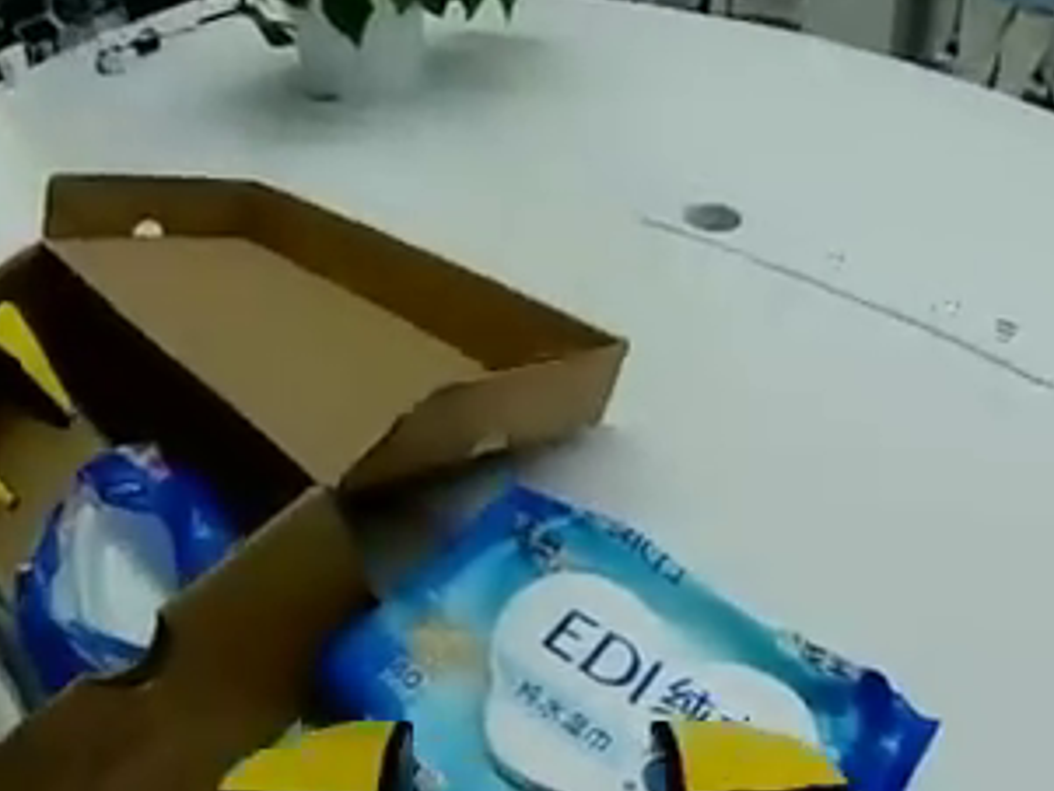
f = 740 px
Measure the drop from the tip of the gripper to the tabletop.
11.7 cm
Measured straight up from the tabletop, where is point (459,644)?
3.6 cm
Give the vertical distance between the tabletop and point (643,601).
3.6 cm
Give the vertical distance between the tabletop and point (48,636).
5.5 cm
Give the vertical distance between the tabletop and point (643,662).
3.5 cm
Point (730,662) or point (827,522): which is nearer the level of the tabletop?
point (827,522)
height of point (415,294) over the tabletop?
3.0 cm
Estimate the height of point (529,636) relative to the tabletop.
3.7 cm
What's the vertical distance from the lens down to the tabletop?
24.5 cm
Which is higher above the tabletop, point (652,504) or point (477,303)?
point (477,303)
